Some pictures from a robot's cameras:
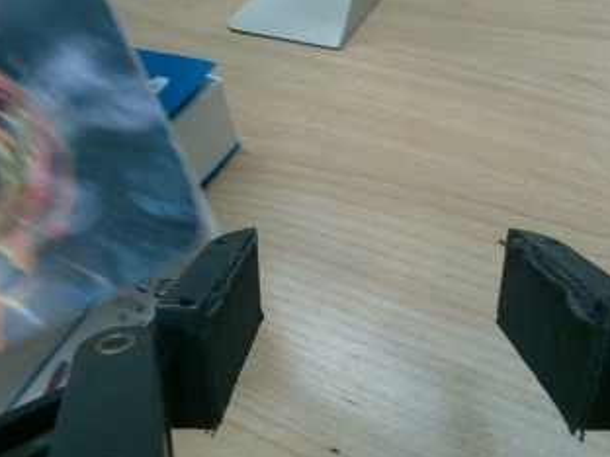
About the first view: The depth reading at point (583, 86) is 0.198 m.
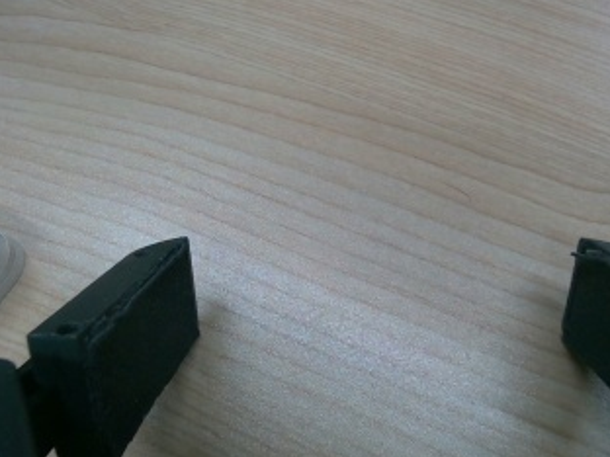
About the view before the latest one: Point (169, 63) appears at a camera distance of 0.181 m.
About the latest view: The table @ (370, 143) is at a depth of 0.122 m.
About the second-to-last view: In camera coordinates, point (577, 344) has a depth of 0.065 m.
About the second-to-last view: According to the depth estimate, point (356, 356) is 0.143 m from the camera.
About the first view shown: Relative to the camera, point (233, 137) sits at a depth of 0.205 m.
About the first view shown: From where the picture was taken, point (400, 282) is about 0.156 m away.
